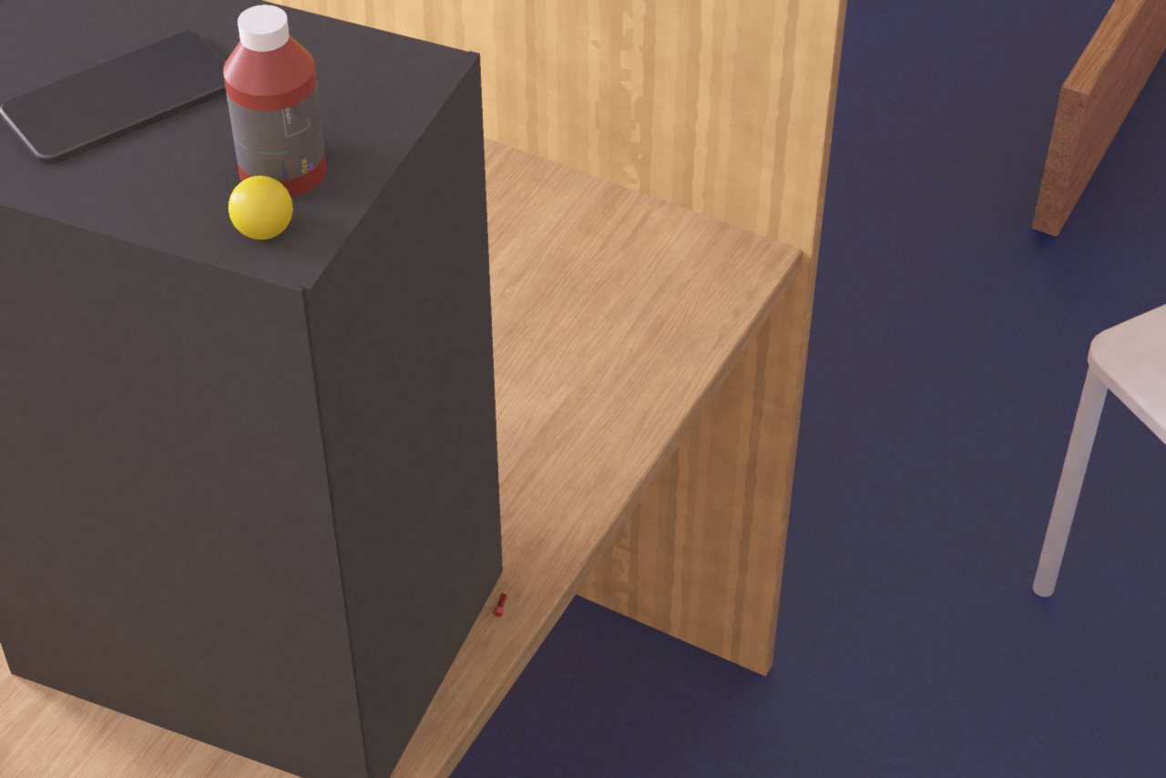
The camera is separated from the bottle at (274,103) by 1.27 meters.
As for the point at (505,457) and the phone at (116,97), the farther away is the point at (505,457).
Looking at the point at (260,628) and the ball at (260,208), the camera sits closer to the ball at (260,208).
